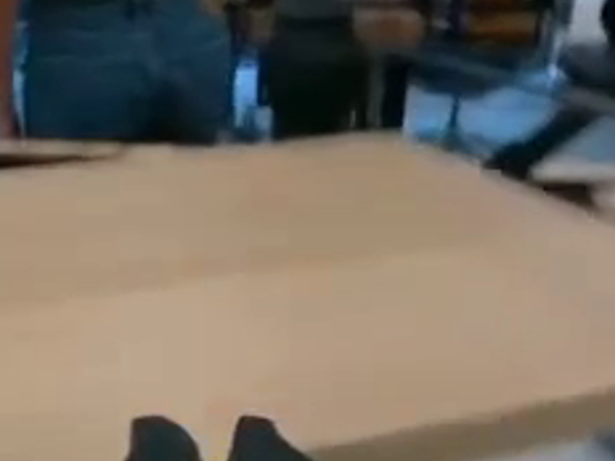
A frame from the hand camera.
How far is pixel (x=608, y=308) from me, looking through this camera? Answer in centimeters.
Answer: I'd estimate 21.9 centimeters.
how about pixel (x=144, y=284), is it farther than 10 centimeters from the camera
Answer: Yes
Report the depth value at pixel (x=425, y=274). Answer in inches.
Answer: Around 9.1 inches.
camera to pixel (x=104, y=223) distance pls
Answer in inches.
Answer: About 9.9 inches from the camera.
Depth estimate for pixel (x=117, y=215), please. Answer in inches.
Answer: Roughly 10.2 inches.
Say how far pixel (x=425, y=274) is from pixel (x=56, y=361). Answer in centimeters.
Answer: That's roughly 10.2 centimeters.
